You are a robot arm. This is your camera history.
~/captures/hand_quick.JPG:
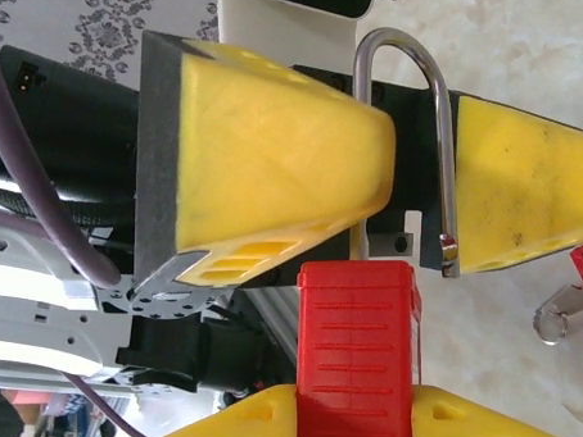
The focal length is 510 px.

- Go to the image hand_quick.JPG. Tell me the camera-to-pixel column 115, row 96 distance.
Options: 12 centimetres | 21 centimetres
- 21 centimetres
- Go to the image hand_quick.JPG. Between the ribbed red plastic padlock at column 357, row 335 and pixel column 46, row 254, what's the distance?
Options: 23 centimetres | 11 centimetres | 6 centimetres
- 23 centimetres
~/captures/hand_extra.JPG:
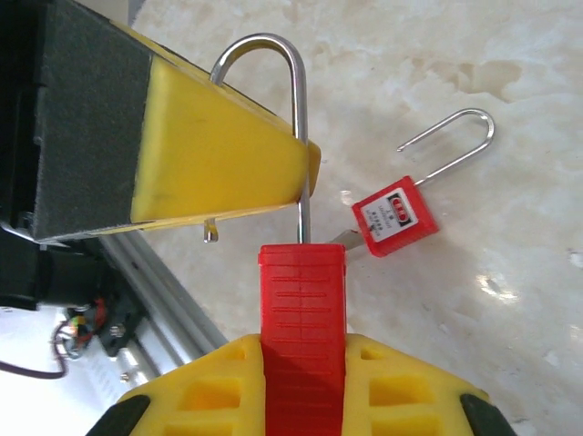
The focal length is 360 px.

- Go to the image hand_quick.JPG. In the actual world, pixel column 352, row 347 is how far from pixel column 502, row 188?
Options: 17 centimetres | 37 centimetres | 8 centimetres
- 8 centimetres
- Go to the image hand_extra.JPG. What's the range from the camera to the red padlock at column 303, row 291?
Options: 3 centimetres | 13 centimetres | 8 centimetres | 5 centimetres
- 8 centimetres
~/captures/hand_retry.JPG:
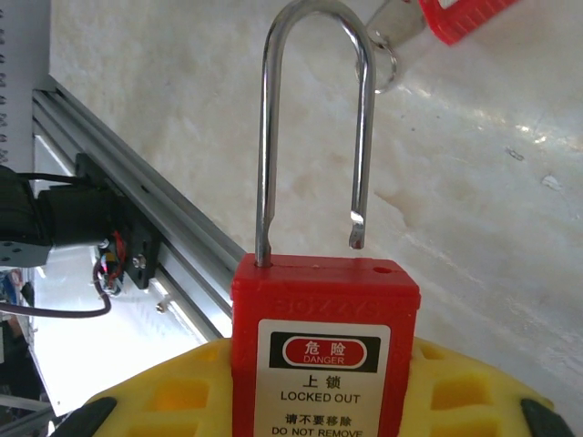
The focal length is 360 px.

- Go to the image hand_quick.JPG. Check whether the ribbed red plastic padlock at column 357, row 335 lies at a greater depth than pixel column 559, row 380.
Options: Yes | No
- No
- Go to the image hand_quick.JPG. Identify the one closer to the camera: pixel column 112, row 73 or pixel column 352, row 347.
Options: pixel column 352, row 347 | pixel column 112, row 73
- pixel column 352, row 347
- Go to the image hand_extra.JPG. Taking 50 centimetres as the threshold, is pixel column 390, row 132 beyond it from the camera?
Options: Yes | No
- No
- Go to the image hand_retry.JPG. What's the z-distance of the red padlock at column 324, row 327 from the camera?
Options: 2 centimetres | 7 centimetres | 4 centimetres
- 7 centimetres
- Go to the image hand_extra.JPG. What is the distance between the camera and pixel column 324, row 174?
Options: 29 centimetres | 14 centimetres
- 29 centimetres
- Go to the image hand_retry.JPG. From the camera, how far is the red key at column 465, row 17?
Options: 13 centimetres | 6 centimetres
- 13 centimetres
